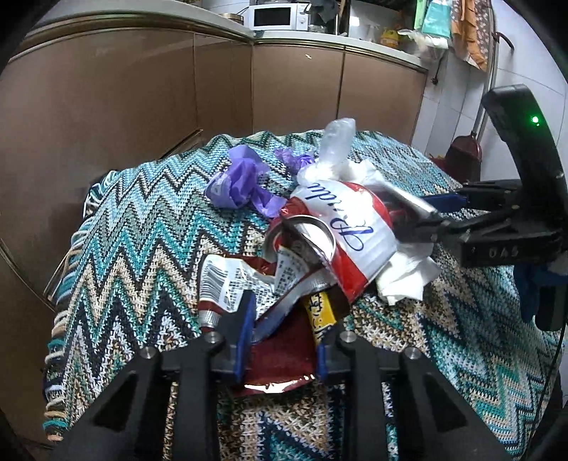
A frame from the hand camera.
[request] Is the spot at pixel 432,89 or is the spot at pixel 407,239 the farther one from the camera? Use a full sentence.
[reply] Of the pair the spot at pixel 432,89 and the spot at pixel 407,239, the one farther out is the spot at pixel 432,89.
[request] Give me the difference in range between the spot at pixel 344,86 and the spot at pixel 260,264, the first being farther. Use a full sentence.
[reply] With the spot at pixel 260,264 set to zero depth, the spot at pixel 344,86 sits at 71cm.
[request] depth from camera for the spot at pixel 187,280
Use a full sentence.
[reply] The estimated depth of the spot at pixel 187,280 from the camera is 15cm.
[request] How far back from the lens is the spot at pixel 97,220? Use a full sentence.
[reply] The z-distance from the camera to the spot at pixel 97,220 is 18cm.
